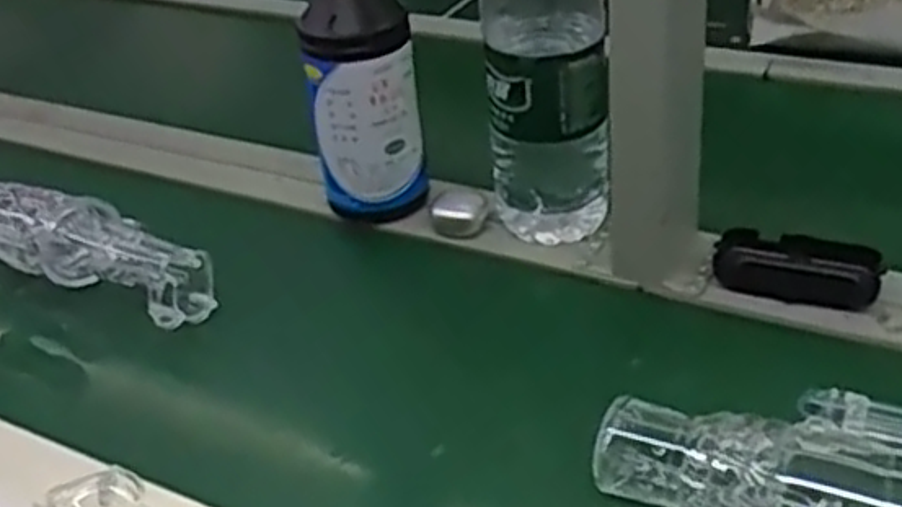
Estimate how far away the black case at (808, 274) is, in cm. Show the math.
Edges: (712, 258), (881, 280)
True size ≈ 12.1 cm
Size in the image = √((881 - 712)² + (280 - 258)²) = 170 px
Focal length ≈ 1020 px
Depth = focal length · true size / size in the image = 1020 · 12.1 / 170 = 72.6 cm
